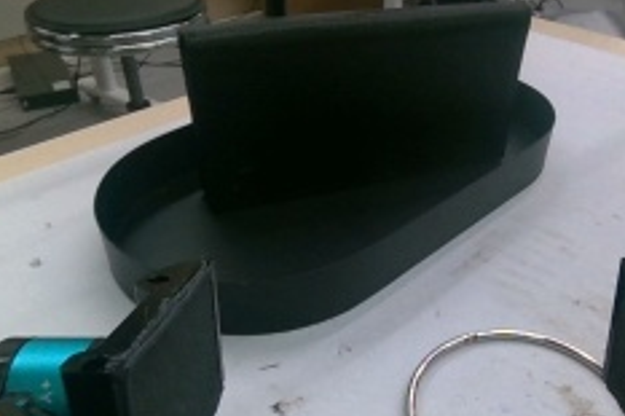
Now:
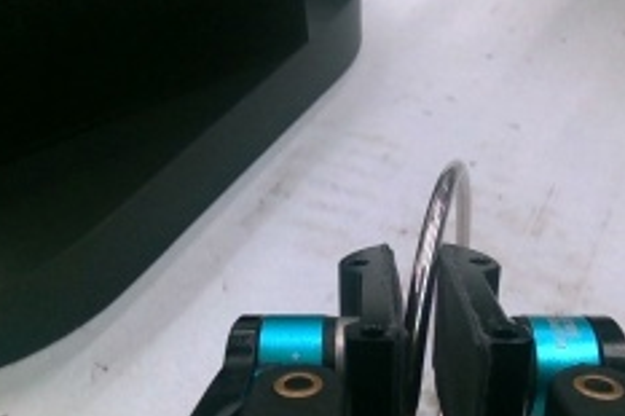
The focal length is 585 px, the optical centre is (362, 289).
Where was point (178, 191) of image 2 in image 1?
[415, 239]
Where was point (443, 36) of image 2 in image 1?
[612, 171]
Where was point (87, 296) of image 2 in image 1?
[343, 296]
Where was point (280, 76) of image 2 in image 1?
[494, 175]
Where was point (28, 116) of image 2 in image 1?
[303, 173]
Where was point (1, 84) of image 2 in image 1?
[296, 147]
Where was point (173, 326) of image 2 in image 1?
[398, 331]
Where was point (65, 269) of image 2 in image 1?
[342, 271]
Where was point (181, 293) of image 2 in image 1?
[404, 311]
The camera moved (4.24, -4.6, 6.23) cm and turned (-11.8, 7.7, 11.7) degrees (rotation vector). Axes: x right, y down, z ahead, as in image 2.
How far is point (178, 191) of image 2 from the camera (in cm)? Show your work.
In image 1: (415, 239)
Lens distortion: small
With the camera's turn undone = (415, 239) rotated by (11.8, -7.7, -11.7) degrees = (313, 112)
Disparity in x = 313 - 178 = 135 px
Pixels from centre = 313 - 362 = -49 px
Depth = (focal length × move right - pixels from centre × move ahead) / disparity = (585 × 4.24 - (-49) × 6.23) / 135 = (2480.4 - (-305.27)) / 135 = 2785.67 / 135 = 20.6 cm
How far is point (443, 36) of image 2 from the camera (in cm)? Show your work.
In image 1: (612, 171)
Lens distortion: small
With the camera's turn undone = (612, 171) rotated by (11.8, -7.7, -11.7) degrees = (497, 4)
Disparity in x = 497 - 443 = 54 px
Pixels from centre = 497 - 362 = 135 px
Depth = (focal length × move right - pixels from centre × move ahead) / disparity = (585 × 4.24 - 135 × 6.23) / 54 = (2480.4 - 841.05) / 54 = 1639.35 / 54 = 30.4 cm
